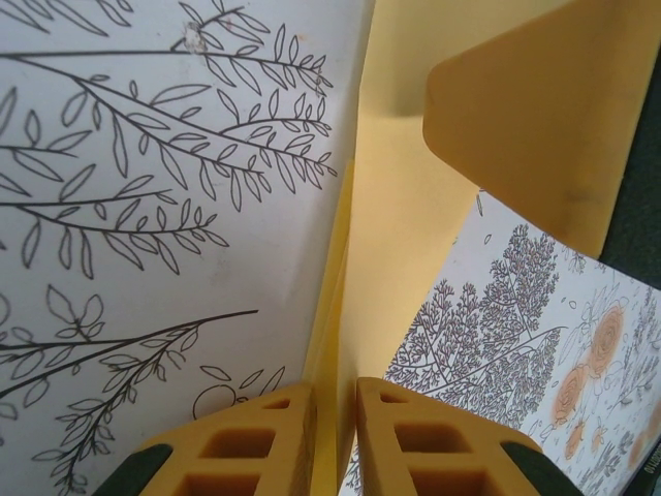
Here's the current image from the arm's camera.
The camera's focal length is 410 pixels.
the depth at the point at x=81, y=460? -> approx. 6.7 centimetres
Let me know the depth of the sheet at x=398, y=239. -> approx. 9.9 centimetres
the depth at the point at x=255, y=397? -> approx. 8.6 centimetres
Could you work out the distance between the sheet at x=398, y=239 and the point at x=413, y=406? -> approx. 4.0 centimetres
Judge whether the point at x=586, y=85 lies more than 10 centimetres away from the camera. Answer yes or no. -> no
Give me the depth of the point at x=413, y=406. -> approx. 7.6 centimetres
